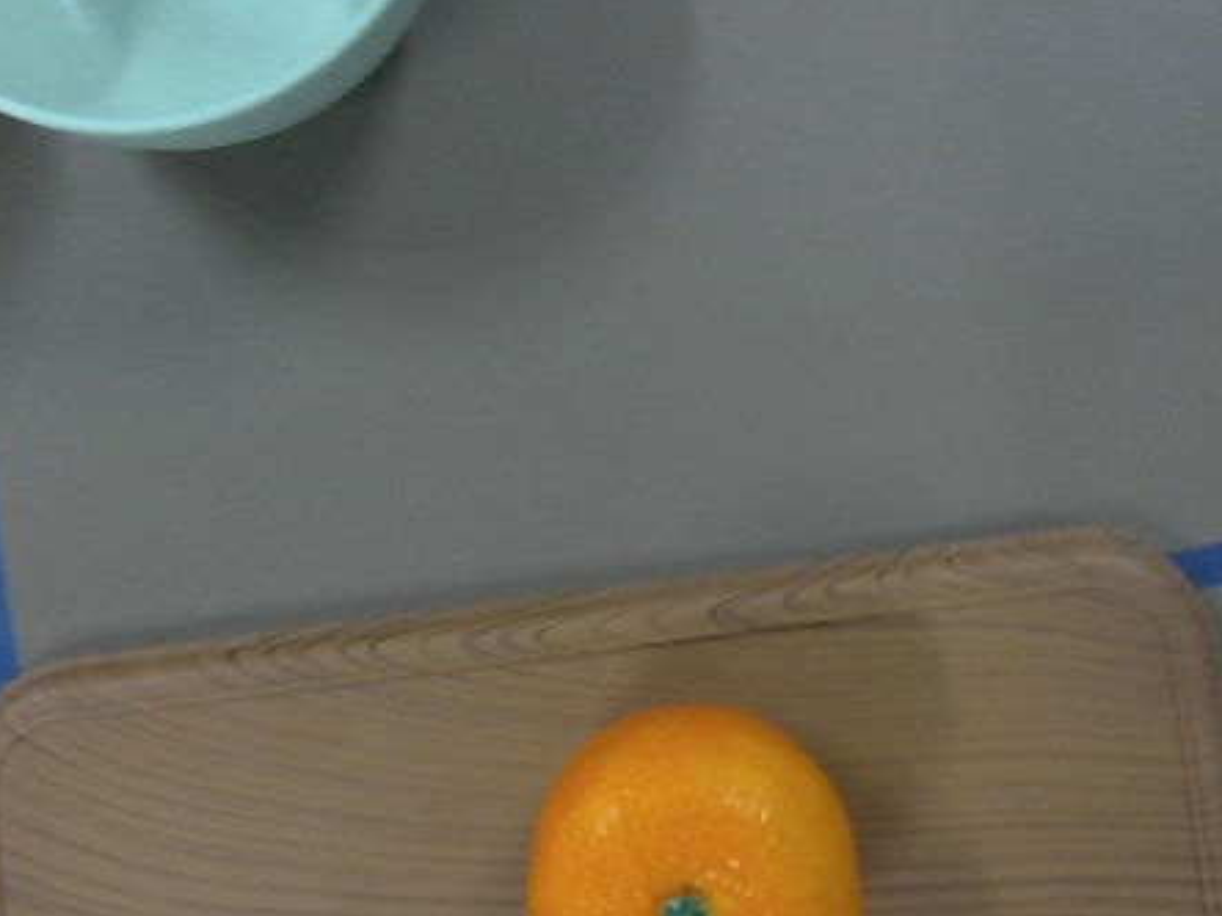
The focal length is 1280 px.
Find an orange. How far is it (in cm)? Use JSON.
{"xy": [690, 859], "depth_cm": 24.7}
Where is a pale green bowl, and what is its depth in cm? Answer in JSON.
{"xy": [122, 12], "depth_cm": 30.7}
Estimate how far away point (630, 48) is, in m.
0.32
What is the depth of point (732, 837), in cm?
24.7
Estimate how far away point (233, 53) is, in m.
0.31
